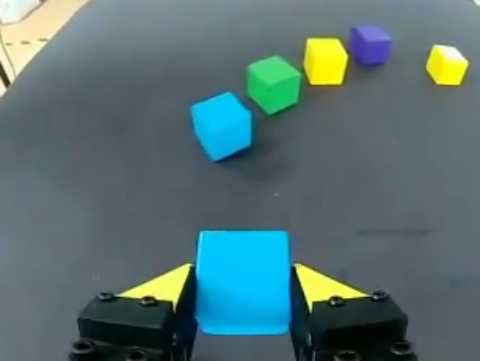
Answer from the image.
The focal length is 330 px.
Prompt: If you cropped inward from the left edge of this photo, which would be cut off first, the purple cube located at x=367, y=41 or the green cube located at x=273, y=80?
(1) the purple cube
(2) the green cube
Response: (2)

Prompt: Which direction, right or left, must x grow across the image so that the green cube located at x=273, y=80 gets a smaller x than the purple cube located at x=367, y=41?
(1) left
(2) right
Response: (2)

